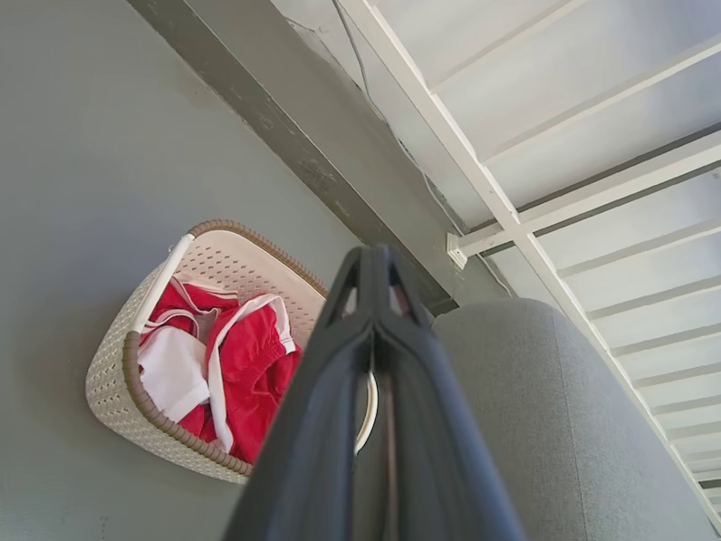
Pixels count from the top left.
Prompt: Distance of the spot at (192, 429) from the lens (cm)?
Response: 46.7 cm

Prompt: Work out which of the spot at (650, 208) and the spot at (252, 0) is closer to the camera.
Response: the spot at (252, 0)

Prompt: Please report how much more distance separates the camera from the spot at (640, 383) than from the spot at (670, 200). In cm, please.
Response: 28.8 cm

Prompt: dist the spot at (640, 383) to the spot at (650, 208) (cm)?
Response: 58.0 cm

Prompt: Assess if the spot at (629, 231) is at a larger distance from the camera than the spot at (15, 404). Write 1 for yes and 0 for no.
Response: 1

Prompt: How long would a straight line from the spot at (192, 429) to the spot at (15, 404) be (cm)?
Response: 16.1 cm

